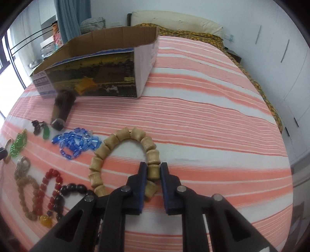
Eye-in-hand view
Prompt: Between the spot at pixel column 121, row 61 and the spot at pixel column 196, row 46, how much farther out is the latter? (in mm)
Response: Around 264 mm.

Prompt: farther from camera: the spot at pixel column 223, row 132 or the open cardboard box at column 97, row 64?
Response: The spot at pixel column 223, row 132.

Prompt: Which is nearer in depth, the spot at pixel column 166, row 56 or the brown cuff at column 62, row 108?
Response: The brown cuff at column 62, row 108.

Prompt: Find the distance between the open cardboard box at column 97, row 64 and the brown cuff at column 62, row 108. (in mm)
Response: Around 86 mm.

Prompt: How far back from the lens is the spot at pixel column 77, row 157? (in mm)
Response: Around 130 mm.

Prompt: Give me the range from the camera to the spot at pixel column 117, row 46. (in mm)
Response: Around 262 mm.

